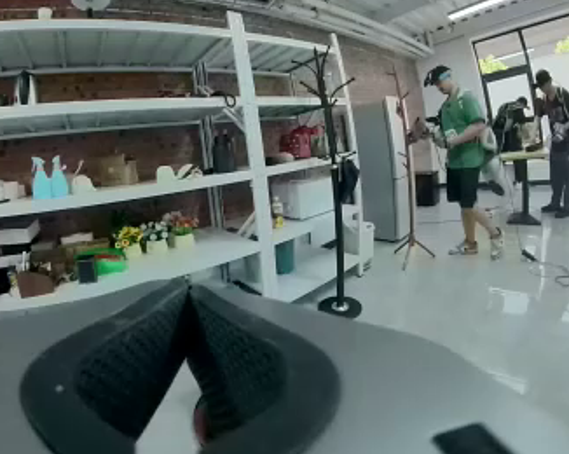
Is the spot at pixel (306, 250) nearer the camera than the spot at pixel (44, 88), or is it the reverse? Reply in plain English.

The spot at pixel (44, 88) sits closer.

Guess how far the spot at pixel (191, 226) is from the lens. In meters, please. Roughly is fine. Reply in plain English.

Roughly 1.5 meters from the viewpoint.

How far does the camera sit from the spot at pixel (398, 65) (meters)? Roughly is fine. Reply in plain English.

Roughly 4.2 meters.

